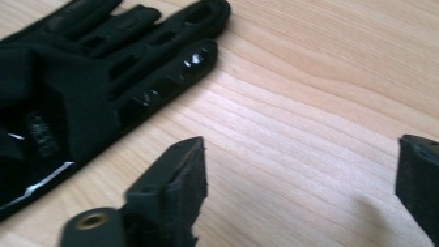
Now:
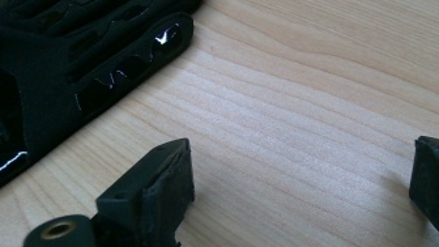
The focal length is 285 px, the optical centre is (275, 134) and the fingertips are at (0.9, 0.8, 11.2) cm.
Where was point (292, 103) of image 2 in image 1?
[306, 124]
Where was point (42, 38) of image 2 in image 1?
[86, 60]
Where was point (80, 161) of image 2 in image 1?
[117, 171]
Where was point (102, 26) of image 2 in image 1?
[139, 50]
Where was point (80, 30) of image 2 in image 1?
[119, 53]
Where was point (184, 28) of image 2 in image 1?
[211, 52]
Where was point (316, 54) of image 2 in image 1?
[329, 79]
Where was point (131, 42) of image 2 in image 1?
[163, 64]
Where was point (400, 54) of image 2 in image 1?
[405, 81]
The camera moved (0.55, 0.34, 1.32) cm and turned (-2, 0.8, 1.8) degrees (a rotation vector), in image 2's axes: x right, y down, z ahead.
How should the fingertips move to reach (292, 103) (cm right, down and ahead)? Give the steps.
In image 1: (306, 124)
Lens distortion: small
Corrected for the turn = (306, 124) rotated by (2, -0.8, -1.8) degrees = (302, 113)
Shift in x = 302 - 292 = 10 px
Pixels from centre = 302 - 275 = 27 px
Depth = (focal length · move right - pixels from centre · move ahead) / shift = (285 · 0.55 - 27 · 1.32) / 10 = (156.75 - 35.64) / 10 = 121.11 / 10 = 12.1 cm
Right of the camera = (x - centre x) · depth / focal length = (292 - 275) · 12.1 / 285 = 0.7 cm
Down from the camera = (y - centre y) · depth / focal length = (103 - 134) · 12.1 / 285 = -1.3 cm
Offset = (right, down, depth) - fingertips = (0.7, -1.3, 12.1) - (0.9, 0.8, 11.2) = (-0.2, -2.1, 0.9) cm
Between the fingers? maybe
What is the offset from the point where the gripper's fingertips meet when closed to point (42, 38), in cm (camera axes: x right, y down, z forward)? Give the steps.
In image 1: (86, 60)
Lens distortion: small
Corrected for the turn = (86, 60) rotated by (2, -0.8, -1.8) degrees = (76, 55)
Shift in x = 76 - 42 = 34 px
Pixels from centre = 76 - 275 = -199 px
Depth = (focal length · move right - pixels from centre · move ahead) / shift = (285 · 0.55 - (-199) · 1.32) / 34 = (156.75 - (-262.68)) / 34 = 419.43 / 34 = 12.3 cm
Right of the camera ≈ -10.2 cm
Down from the camera ≈ -4.2 cm
Offset = (right, down, depth) - fingertips = (-10.2, -4.2, 12.3) - (0.9, 0.8, 11.2) = (-11.1, -5.0, 1.1) cm
Between the fingers? no
